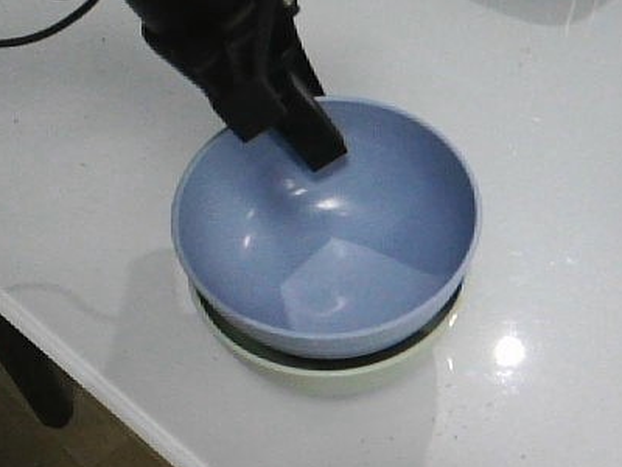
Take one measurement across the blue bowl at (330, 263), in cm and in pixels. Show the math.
True size ≈ 13.4 cm
Edges: (188, 277), (474, 186)
Size in pixels = √((474 − 188)² + (277 − 186)²) = 300 px
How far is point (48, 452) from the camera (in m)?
1.19
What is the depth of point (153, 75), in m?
0.52
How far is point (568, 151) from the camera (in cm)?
49.6
